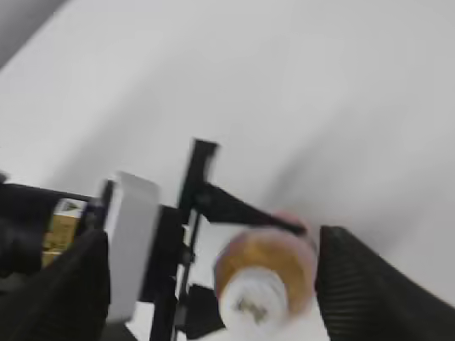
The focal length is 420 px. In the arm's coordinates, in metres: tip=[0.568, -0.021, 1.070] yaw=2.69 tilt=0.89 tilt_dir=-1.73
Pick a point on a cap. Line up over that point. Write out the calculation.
Cap: at (255, 304)
Where the gripper would land: (273, 294)
Error right in the picture: about -0.009 m
Error up in the picture: about -0.003 m
Picture right, in the arm's axes = (cos(yaw), sin(yaw)) = (cos(2.69), sin(2.69)) = (-0.900, 0.436)
Picture up, in the arm's axes = (-sin(yaw), cos(yaw)) = (-0.436, -0.900)
Move = error right * picture right + error up * picture up = -0.009 * (-0.900, 0.436) + (-0.003) * (-0.436, -0.900) = (0.009, -0.001) m
Goal = tip + move = (0.568, -0.021) + (0.009, -0.001) = (0.577, -0.022) m
Length of the move = sqrt(0.009^2 + (-0.001)^2) = 0.009 m
Lined up to begin with (within 0.02 m)? 0.009 < 0.02, so yes
